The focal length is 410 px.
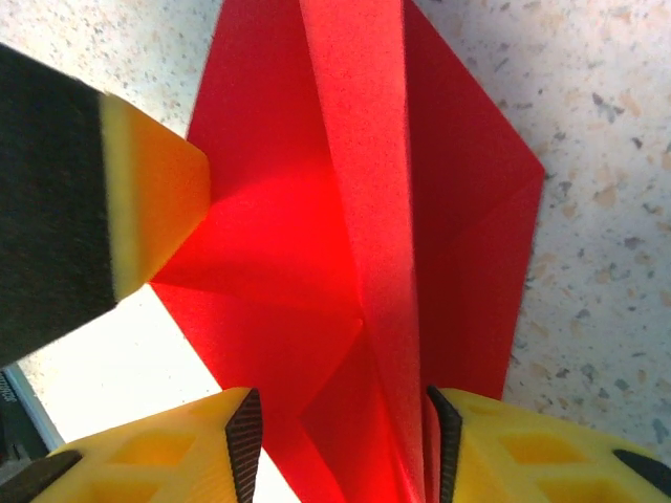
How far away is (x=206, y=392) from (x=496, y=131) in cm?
14.2

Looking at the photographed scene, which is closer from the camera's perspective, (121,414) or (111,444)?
(111,444)

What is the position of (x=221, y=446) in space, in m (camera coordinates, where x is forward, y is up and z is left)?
(0.066, -0.031, 0.019)

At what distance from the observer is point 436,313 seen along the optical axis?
9.5 cm

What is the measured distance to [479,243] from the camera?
92 mm

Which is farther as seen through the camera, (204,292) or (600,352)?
(204,292)

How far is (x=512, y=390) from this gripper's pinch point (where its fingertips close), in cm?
3.9

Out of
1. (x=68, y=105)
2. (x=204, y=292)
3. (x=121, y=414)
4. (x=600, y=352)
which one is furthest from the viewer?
(x=121, y=414)

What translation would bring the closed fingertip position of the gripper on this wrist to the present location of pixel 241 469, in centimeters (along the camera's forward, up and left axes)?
(-1.6, -0.6, 1.9)

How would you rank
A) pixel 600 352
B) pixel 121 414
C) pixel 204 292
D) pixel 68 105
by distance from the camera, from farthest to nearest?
pixel 121 414 → pixel 204 292 → pixel 600 352 → pixel 68 105

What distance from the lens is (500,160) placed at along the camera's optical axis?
0.090 metres

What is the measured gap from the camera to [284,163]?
0.103 meters

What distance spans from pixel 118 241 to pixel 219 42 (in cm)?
6.5

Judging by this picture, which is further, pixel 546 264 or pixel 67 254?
pixel 546 264

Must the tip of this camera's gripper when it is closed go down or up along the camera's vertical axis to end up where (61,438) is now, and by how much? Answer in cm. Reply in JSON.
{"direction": "down", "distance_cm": 8.4}

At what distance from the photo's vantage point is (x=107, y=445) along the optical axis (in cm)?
6.4

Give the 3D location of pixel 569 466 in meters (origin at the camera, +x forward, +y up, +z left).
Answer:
(0.058, -0.030, -0.033)

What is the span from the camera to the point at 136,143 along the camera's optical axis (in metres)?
0.071

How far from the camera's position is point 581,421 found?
86 mm

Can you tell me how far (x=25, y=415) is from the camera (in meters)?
0.294

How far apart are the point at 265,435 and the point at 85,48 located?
215 mm

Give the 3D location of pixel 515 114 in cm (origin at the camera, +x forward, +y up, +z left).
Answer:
(9.0, 3.1, -3.9)

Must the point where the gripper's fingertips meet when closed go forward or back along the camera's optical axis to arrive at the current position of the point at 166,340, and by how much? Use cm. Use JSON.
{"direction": "forward", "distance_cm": 8.7}

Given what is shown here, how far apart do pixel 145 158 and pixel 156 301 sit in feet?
0.401

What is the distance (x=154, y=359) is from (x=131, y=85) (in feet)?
0.410

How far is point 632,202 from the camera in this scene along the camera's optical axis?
0.079 m
